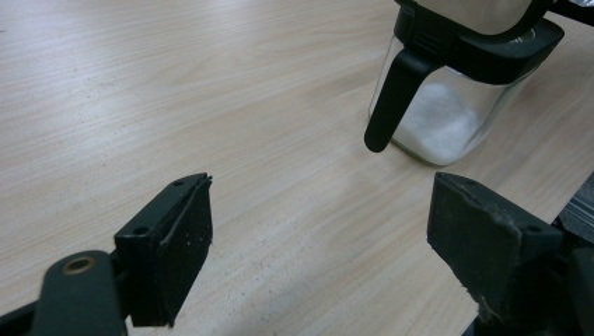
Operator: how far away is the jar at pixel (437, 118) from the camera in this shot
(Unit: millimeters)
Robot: 181 millimeters
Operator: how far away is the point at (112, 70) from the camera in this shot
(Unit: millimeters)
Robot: 243 millimeters
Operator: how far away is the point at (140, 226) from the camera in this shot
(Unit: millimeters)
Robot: 66 millimeters
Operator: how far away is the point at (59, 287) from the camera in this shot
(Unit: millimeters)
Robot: 55 millimeters
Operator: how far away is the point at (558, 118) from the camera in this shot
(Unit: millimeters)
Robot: 260 millimeters
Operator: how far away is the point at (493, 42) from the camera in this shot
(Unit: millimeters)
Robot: 128 millimeters
